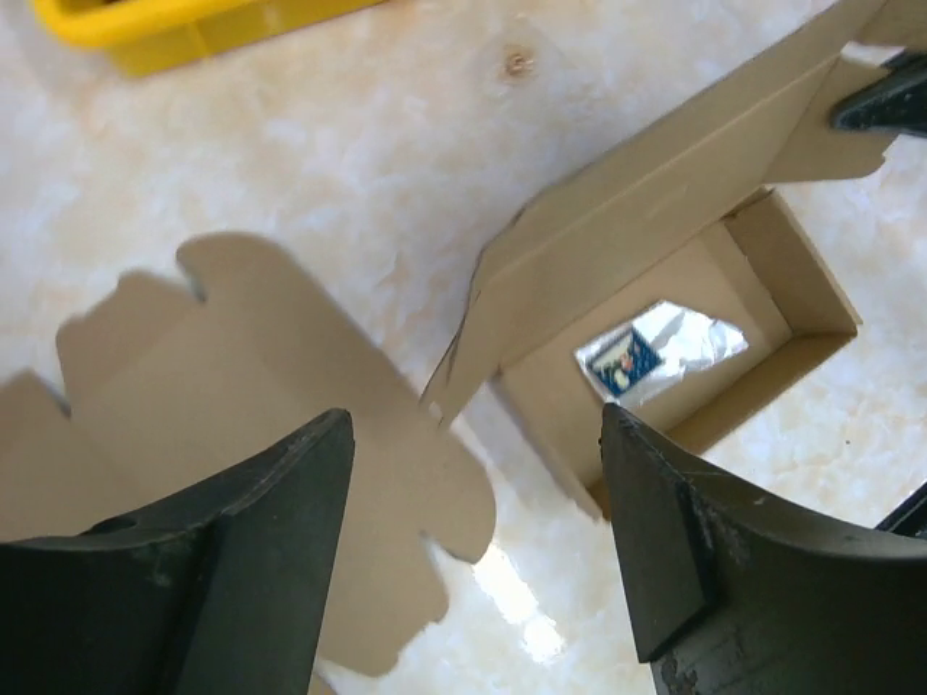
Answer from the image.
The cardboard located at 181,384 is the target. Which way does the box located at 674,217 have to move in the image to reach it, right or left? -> left
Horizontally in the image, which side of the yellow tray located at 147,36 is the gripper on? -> right
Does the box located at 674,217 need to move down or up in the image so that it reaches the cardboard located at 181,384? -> down
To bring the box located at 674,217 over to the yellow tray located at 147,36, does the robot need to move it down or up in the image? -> up
